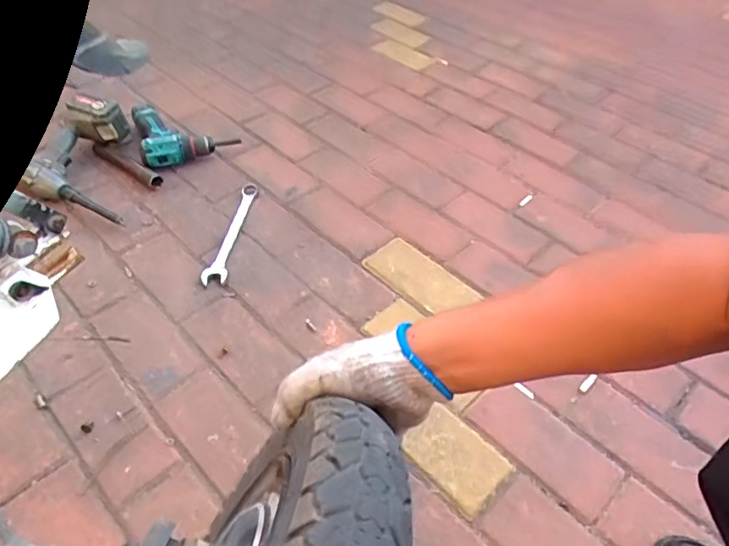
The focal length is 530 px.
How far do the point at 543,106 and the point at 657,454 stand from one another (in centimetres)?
83.4

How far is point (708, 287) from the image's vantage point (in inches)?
13.32

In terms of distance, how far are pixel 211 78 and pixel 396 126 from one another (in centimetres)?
51.8

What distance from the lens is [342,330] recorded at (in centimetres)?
81.0

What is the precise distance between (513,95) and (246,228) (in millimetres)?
732

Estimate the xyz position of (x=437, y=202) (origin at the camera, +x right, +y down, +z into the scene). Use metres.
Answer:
(0.140, -0.136, 1.013)

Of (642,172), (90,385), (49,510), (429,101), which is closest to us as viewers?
(49,510)

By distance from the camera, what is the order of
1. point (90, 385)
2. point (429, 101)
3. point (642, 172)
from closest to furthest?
1. point (90, 385)
2. point (642, 172)
3. point (429, 101)

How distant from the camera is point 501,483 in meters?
0.65

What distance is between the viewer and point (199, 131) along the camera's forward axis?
3.897 feet

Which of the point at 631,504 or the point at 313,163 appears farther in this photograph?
the point at 313,163

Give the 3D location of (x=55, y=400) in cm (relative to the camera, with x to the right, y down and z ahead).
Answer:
(-42.3, 17.4, 72.2)

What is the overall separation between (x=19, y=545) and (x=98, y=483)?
1.117ft

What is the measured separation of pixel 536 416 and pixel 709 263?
1.377ft

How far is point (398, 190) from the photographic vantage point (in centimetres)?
103.8

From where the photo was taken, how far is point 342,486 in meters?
0.28

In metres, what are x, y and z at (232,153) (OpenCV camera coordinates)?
(-0.282, -0.255, 1.124)

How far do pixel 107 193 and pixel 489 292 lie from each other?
76.1 cm

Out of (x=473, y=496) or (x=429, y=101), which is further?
(x=429, y=101)

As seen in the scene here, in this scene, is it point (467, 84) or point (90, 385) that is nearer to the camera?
point (90, 385)

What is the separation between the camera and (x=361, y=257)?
0.91 meters

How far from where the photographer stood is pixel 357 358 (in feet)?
1.31

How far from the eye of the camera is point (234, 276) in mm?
879
